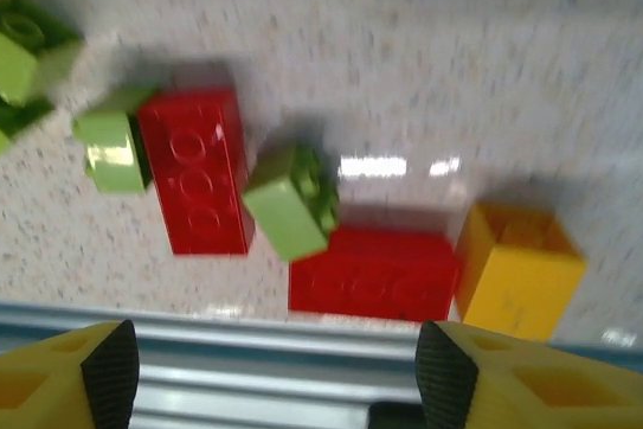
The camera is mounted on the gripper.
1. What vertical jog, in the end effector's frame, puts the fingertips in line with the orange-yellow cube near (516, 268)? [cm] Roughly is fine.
down 3
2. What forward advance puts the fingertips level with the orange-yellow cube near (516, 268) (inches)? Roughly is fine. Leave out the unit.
2
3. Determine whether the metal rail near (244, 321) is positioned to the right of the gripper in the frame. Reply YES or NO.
NO
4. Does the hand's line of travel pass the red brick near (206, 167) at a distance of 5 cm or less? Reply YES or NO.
YES
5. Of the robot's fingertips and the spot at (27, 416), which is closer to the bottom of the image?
the spot at (27, 416)
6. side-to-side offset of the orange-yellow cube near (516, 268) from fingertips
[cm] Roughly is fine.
right 8
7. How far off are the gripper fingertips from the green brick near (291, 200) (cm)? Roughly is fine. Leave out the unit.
7
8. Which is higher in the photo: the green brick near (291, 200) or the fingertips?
the green brick near (291, 200)
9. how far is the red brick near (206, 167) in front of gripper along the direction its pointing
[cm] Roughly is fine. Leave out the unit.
9
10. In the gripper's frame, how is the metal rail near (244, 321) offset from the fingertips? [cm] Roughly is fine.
left 1, down 10, forward 11
